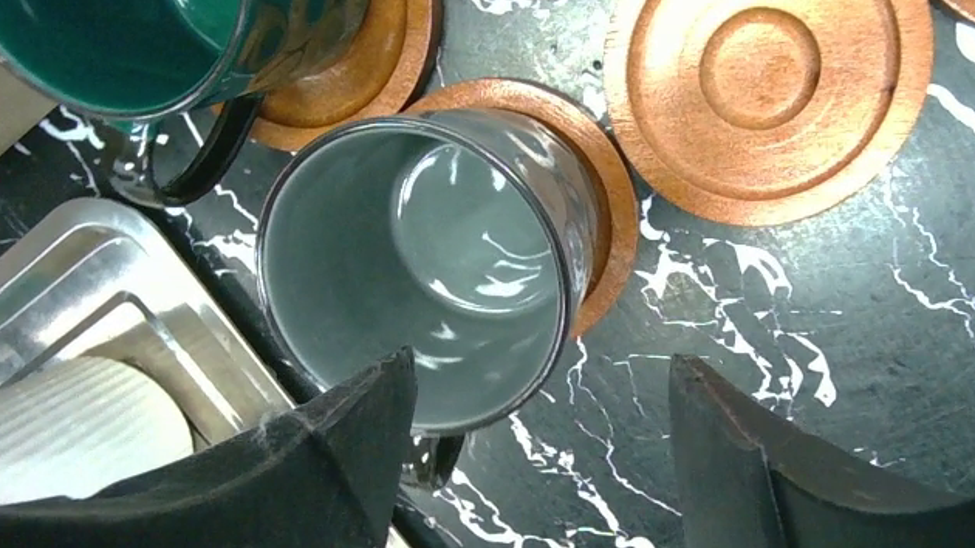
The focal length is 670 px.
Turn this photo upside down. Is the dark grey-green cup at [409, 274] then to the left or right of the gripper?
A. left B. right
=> B
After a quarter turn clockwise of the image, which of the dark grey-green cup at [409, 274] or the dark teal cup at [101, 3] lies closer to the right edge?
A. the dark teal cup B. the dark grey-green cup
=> A
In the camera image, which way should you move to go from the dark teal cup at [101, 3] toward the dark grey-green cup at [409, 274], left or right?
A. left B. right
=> B
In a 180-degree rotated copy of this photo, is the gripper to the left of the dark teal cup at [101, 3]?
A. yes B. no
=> A
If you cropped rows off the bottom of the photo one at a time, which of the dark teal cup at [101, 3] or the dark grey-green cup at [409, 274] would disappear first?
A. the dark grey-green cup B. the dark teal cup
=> A
